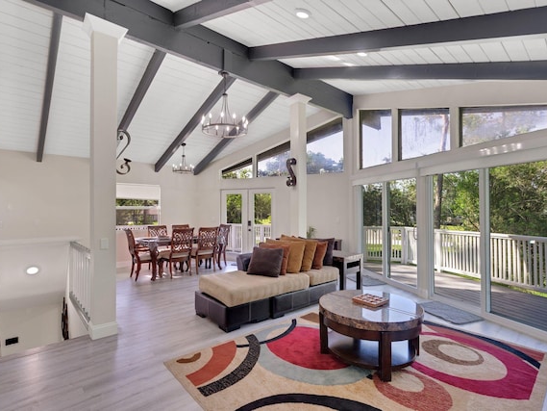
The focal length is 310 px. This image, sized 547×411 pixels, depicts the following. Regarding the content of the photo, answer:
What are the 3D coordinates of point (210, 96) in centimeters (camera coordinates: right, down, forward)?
(-126, -217, 621)

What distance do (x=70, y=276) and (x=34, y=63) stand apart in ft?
10.7

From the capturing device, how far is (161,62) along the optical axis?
4.76 meters

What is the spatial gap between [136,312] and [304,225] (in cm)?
309

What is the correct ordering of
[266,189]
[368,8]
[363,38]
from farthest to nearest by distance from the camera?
[266,189] → [363,38] → [368,8]

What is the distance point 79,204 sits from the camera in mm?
7317

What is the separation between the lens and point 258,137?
8329 mm

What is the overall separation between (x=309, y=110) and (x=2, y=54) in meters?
5.47

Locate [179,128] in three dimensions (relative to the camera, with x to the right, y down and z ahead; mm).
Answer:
(-2161, -1769, 7154)

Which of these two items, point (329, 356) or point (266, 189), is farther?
point (266, 189)

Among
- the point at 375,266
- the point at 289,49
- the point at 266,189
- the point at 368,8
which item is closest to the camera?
the point at 368,8

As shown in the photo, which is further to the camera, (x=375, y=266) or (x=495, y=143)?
(x=375, y=266)

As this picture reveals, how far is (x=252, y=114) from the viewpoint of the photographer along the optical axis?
7.07 metres

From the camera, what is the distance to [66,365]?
2795mm

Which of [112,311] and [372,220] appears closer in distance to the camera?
[112,311]

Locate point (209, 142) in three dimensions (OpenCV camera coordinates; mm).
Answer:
(-1699, -1656, 8227)

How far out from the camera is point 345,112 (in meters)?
6.41

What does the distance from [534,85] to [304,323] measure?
3.78 meters

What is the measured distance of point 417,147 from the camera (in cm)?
516

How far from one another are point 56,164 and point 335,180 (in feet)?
20.8

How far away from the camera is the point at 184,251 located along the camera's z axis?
6.41 meters

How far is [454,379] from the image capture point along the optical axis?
2491 mm

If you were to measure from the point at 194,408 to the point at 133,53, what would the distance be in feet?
15.7
